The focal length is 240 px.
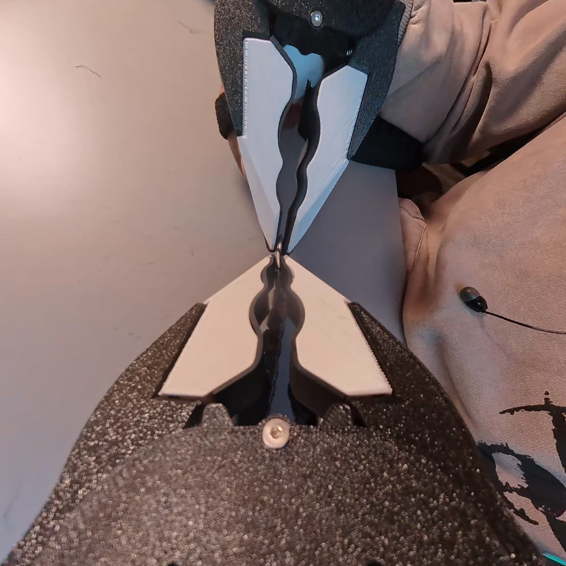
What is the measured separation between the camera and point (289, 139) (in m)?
0.229

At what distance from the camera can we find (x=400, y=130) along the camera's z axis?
285 millimetres

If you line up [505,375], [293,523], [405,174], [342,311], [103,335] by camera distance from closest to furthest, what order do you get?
[293,523] < [342,311] < [103,335] < [505,375] < [405,174]

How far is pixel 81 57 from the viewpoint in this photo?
0.158 m

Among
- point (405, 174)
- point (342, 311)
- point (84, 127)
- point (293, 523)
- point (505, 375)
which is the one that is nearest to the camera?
point (293, 523)

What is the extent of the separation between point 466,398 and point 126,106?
0.326 meters

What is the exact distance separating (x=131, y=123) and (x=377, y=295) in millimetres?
238

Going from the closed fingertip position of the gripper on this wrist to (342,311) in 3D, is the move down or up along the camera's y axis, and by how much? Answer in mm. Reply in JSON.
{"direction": "down", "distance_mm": 25}

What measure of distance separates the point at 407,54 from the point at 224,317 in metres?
0.276

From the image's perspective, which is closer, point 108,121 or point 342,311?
point 342,311

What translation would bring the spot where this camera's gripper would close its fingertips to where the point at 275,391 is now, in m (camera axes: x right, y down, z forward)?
(-0.005, 0.087, 0.007)

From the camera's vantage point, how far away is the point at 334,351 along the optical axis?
0.250 feet

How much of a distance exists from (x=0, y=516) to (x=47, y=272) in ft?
0.339

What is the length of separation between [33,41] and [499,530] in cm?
29.4

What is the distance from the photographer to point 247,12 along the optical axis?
0.108m

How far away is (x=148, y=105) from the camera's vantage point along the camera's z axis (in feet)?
0.564

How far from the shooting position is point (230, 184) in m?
0.186

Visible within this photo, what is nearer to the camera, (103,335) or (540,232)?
(103,335)

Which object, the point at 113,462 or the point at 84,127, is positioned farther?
the point at 84,127

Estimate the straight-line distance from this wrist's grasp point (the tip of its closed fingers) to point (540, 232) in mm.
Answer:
198

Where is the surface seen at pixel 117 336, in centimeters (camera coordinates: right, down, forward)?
(-9.0, 2.9, 12.9)

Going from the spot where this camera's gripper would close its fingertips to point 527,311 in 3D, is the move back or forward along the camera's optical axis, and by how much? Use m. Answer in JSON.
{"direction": "forward", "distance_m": 0.021}

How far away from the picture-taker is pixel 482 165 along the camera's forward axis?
0.324 meters

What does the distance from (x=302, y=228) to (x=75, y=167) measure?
0.139m

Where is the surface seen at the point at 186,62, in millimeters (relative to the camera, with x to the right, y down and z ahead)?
(-80, -183, 197)

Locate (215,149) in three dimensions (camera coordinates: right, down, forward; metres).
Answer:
(-0.054, -0.105, 0.188)

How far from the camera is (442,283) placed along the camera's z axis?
0.218m
